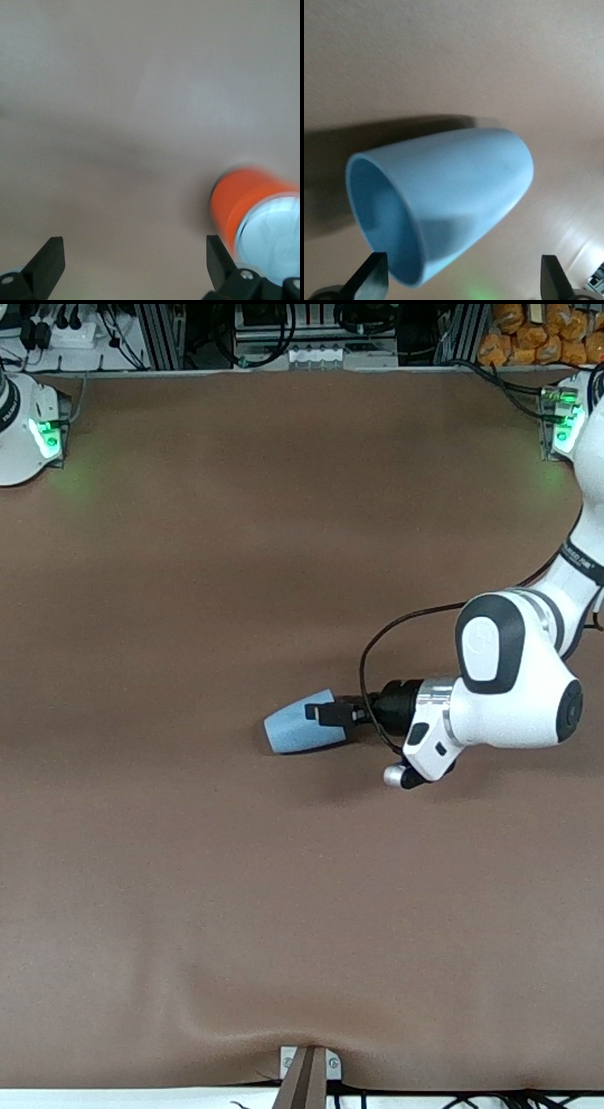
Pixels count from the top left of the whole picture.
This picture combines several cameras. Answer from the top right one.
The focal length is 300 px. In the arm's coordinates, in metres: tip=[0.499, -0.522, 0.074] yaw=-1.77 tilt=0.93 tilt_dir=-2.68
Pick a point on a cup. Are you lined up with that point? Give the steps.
Cup: at (458, 181)
Going straight down, the gripper lands at: (391, 187)
Offset right in the picture ≈ 0.018 m
Offset up in the picture ≈ 0.043 m
Picture right, in the arm's axes = (cos(yaw), sin(yaw)) = (cos(-1.77), sin(-1.77)) = (-0.198, -0.980)
Picture up, in the arm's axes = (-sin(yaw), cos(yaw)) = (0.980, -0.198)
Move = offset right * picture right + offset up * picture up = 0.018 * (-0.198, -0.980) + 0.043 * (0.980, -0.198) = (0.039, -0.026) m
New position = tip + move = (0.499, -0.522) + (0.039, -0.026) = (0.538, -0.548) m
Length of the move = sqrt(0.039^2 + (-0.026)^2) = 0.047 m
Lined up (within 0.02 m)? 0.047 >= 0.02, so no
